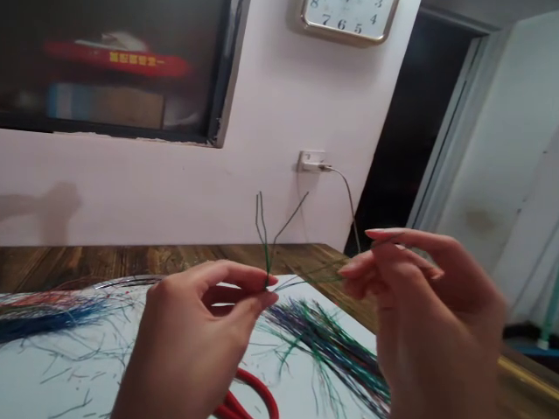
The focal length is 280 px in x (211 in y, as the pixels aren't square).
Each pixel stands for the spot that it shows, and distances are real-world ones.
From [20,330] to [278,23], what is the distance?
0.959m

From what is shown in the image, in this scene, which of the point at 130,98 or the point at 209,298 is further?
the point at 130,98

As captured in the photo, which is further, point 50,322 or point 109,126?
point 109,126

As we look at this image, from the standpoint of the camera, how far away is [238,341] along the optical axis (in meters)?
0.158

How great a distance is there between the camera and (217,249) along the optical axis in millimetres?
789

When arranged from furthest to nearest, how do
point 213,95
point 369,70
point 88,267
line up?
point 369,70 → point 213,95 → point 88,267

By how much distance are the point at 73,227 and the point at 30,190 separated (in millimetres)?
157

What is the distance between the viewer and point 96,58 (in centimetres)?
50.7

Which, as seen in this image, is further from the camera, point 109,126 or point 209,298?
point 109,126

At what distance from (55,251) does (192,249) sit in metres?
0.341

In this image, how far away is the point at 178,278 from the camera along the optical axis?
158mm

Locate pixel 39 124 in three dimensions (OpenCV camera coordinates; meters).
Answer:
(-0.552, -0.254, 0.497)

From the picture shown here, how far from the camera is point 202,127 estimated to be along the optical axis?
27.54 inches

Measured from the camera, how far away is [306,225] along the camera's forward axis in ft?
3.179

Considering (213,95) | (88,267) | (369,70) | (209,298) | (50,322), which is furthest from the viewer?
(369,70)

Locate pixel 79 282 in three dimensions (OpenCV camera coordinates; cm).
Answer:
(-38.0, 18.9, 48.1)

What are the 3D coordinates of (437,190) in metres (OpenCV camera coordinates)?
(0.821, -0.160, 1.773)

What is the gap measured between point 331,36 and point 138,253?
0.902 m

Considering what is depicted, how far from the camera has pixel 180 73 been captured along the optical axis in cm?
61.6

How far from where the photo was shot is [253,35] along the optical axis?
0.614m

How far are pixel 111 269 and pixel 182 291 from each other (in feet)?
1.762

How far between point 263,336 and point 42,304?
0.354 metres

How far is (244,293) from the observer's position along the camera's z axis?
20.6 cm
